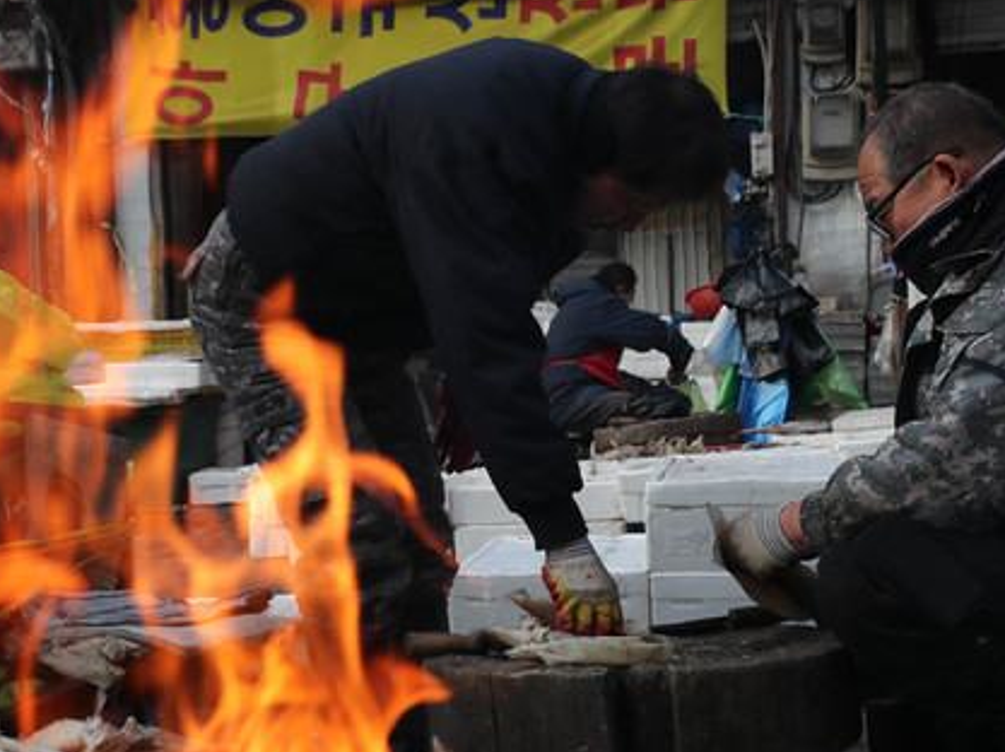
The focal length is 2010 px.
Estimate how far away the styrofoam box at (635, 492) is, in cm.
736.7
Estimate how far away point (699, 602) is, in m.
5.930
